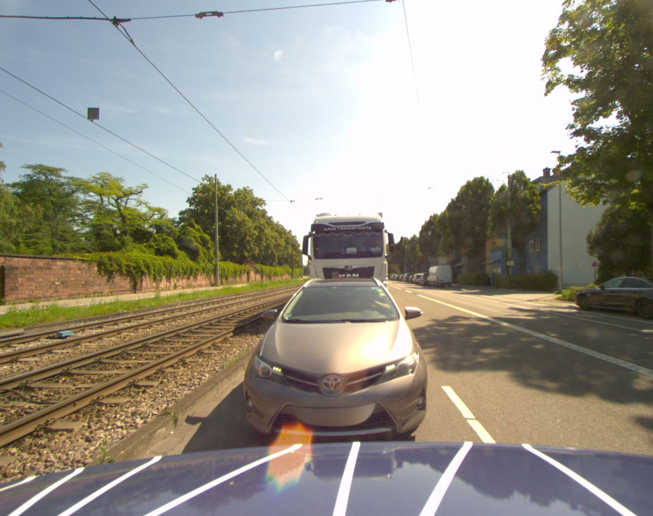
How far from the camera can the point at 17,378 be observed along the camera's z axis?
588 cm

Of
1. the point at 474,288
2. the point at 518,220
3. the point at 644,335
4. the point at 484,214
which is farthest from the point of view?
the point at 484,214

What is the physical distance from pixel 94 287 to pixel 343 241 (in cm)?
1523

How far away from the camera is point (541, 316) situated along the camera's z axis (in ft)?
36.8

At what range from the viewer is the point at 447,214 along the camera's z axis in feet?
141

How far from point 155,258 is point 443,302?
20.1 metres

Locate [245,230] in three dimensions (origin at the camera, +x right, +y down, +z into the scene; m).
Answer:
(-11.47, -3.96, 50.26)

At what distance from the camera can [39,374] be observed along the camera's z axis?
6.13 metres

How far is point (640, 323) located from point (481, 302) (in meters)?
7.44

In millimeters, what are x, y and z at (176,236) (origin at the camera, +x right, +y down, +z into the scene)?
(-13205, -1868, 31272)

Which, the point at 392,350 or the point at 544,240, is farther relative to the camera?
the point at 544,240

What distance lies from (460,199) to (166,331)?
38.4 m

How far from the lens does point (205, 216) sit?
5666cm

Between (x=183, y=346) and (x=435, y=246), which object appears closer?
(x=183, y=346)

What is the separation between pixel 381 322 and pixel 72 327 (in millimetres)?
10368

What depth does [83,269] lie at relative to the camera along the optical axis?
18.7 meters

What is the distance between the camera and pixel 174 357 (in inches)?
277

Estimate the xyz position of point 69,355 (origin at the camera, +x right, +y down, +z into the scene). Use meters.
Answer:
(-5.45, 2.10, 7.55)

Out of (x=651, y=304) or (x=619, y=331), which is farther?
(x=651, y=304)

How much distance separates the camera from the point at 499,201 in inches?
1236

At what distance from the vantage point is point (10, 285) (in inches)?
590

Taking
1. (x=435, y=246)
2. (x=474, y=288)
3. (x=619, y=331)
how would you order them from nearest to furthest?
1. (x=619, y=331)
2. (x=474, y=288)
3. (x=435, y=246)

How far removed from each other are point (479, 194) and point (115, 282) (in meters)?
36.8
